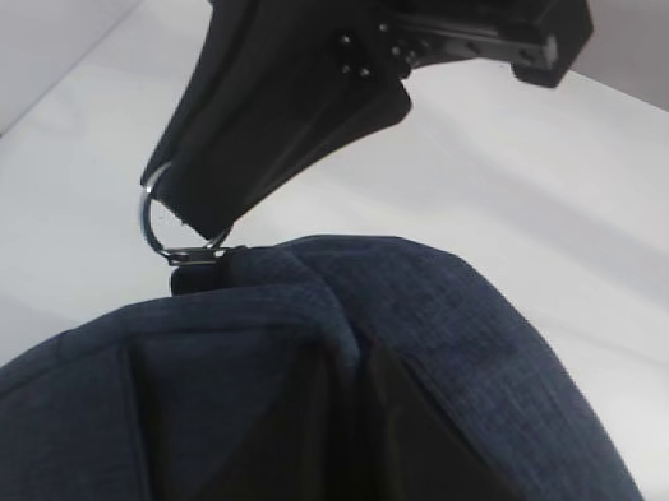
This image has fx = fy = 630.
The range from the camera to the spot at (86, 185) is 447 mm.
The 3D distance between the spot at (596, 370) and the spot at (630, 218) comes to 168 mm.
Of the spot at (630, 218) and the spot at (266, 50), the one with the larger depth is the spot at (630, 218).
Looking through the camera, the spot at (171, 43) is about 547 mm away.
Of the spot at (596, 370) and the spot at (465, 172), the one farther from the camera is the spot at (465, 172).
The depth at the spot at (520, 281) is 468 mm.
The distance separating the spot at (520, 281) and the spot at (86, 185) is roughly 322 mm.
The estimated distance from the spot at (266, 50) to the spot at (465, 172) is 374 mm.
